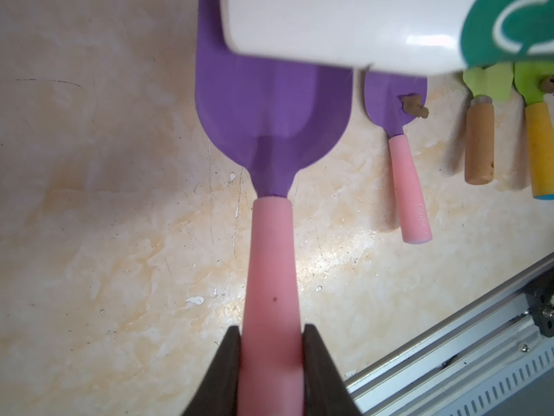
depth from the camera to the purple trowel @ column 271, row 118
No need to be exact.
~0.10 m.
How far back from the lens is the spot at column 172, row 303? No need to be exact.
~0.23 m.
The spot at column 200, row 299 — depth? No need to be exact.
~0.23 m.
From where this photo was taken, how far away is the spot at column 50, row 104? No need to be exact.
~0.19 m.
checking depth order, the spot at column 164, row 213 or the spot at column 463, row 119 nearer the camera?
The spot at column 164, row 213.
